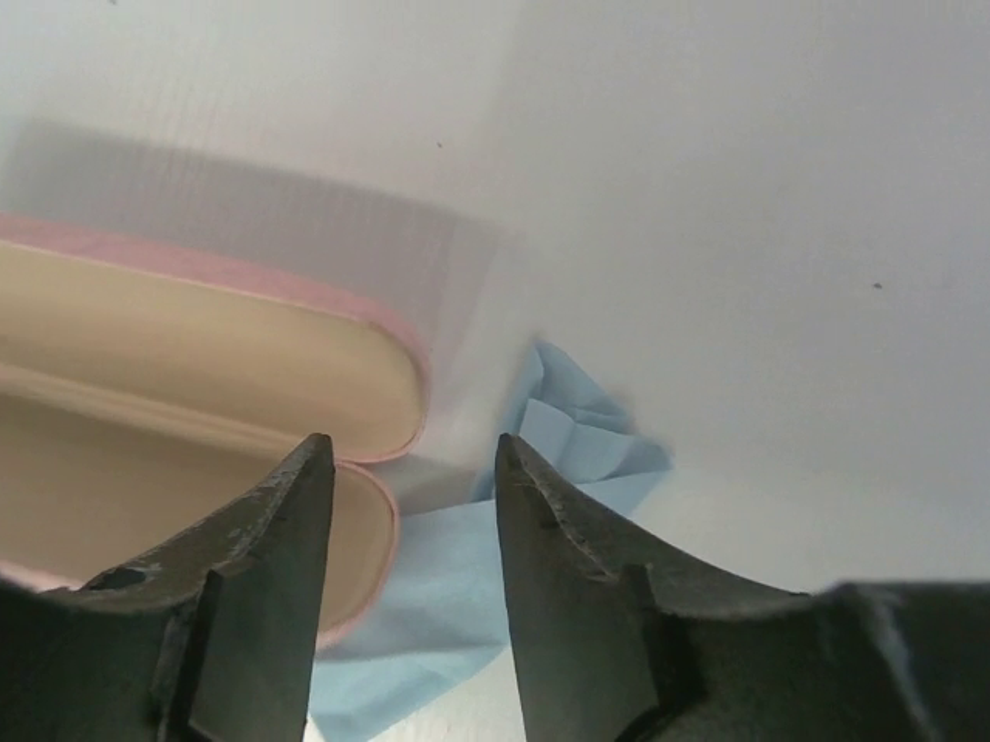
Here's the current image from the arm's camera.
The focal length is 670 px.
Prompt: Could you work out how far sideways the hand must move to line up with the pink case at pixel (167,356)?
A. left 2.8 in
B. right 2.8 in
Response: A

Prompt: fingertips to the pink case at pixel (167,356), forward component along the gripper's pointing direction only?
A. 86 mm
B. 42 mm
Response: B

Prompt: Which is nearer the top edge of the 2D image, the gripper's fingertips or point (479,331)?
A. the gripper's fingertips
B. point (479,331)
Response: B

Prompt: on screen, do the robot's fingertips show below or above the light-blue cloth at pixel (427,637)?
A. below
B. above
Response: B

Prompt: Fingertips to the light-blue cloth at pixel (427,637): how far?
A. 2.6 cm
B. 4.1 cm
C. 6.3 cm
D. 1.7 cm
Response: C

